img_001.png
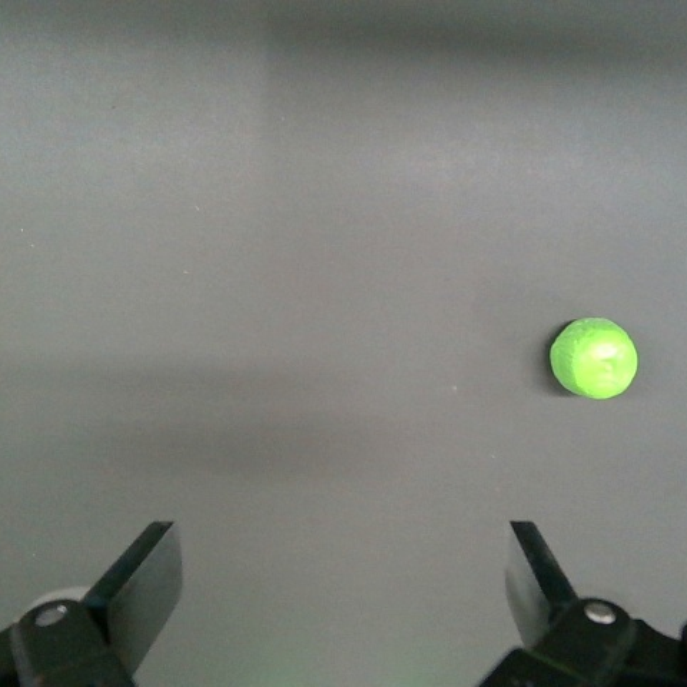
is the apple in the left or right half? right
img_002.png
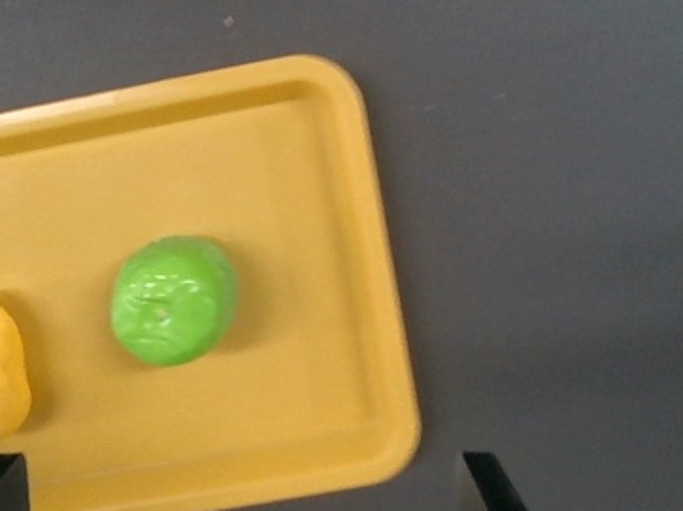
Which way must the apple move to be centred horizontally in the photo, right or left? right
